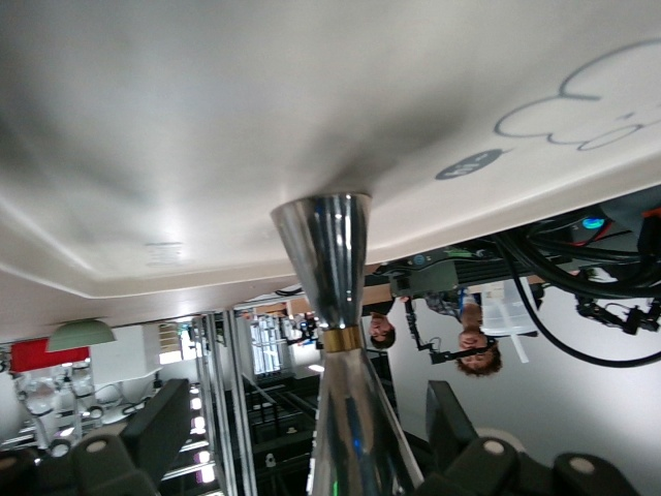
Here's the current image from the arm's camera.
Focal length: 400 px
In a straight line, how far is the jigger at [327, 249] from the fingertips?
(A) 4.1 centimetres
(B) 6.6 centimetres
B
